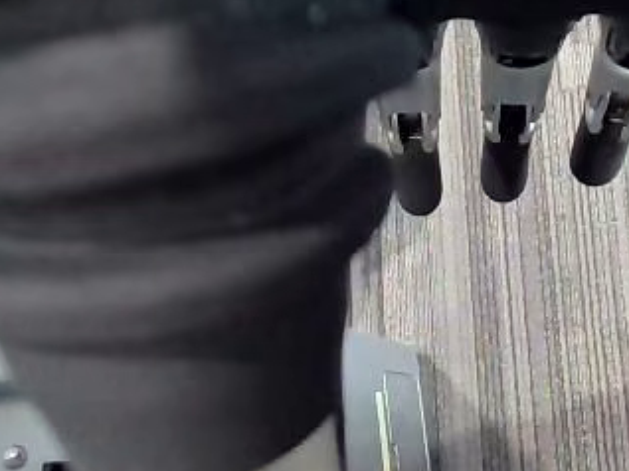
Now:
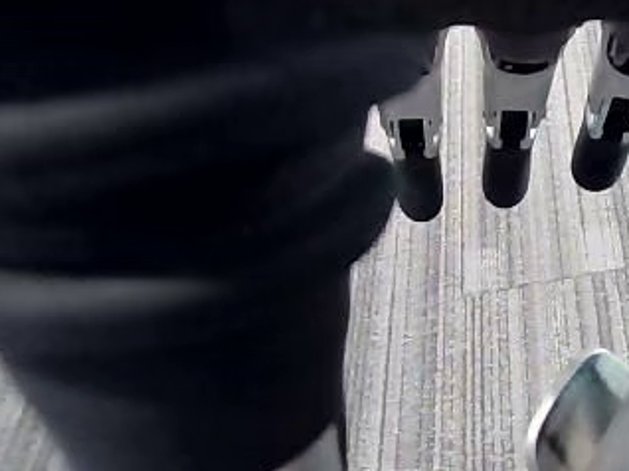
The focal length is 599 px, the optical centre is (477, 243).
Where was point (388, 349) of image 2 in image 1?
hidden
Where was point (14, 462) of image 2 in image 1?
hidden
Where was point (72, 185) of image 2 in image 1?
on the gripper
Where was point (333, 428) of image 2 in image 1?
on the gripper
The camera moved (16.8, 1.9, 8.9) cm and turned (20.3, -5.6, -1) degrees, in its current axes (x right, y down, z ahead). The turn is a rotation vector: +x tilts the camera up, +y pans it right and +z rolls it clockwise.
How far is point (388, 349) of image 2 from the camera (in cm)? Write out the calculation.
Same point in image 1: hidden, so can't triangulate
Depth by eye: about 55.6 cm
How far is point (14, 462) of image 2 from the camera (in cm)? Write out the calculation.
Same point in image 1: hidden, so can't triangulate
Depth by eye: about 61.4 cm
